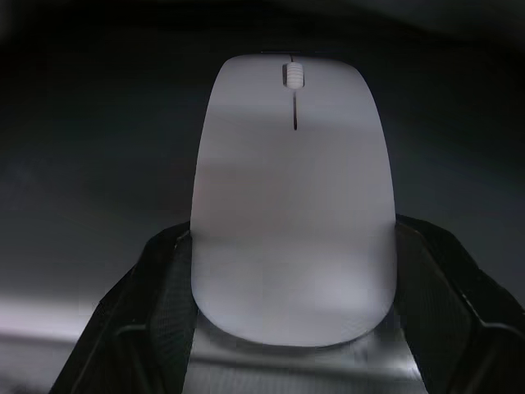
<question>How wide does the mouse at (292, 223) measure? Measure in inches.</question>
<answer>2.2 in</answer>
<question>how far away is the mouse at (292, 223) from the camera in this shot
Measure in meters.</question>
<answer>0.085 m</answer>
